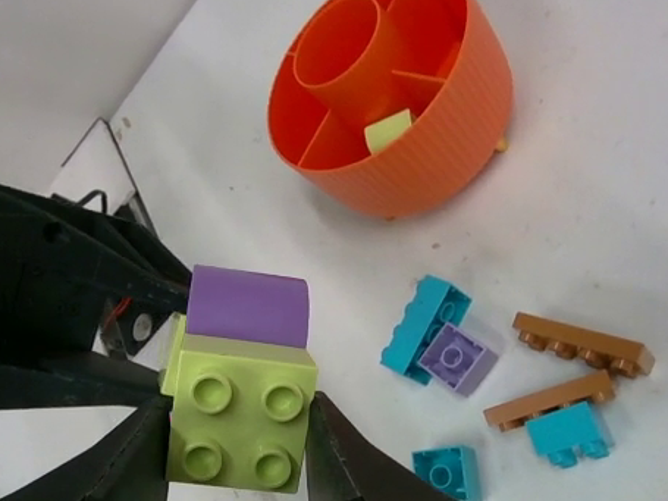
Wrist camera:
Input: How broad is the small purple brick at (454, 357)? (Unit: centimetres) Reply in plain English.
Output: Edge to edge, the small purple brick at (454, 357) spans 3.7 centimetres.
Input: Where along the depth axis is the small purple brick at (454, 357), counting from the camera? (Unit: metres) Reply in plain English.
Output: The small purple brick at (454, 357) appears at a camera distance of 0.354 metres.
